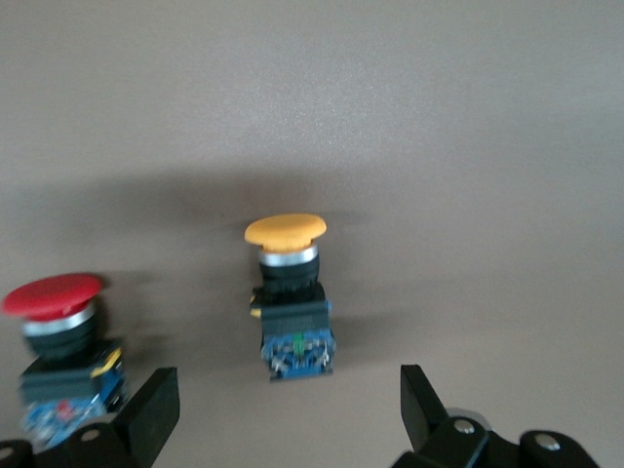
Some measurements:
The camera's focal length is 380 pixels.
Find the offset of the yellow button @ (289,292) from the fingertip point, expressed in the gripper frame. Measure in centimetres. Just the number. Positive means right and down and forward.
[-0.2, -2.8, 2.8]
Where does the red button @ (60,345) lie vertically with respect to the gripper's line of approach, according to the wrist camera? Measure in centimetres. Just the number. Positive means down.
-0.6
What advance is still needed to bring the fingertips level with the red button @ (60,345)? Measure in centimetres. Just the number.
1.5
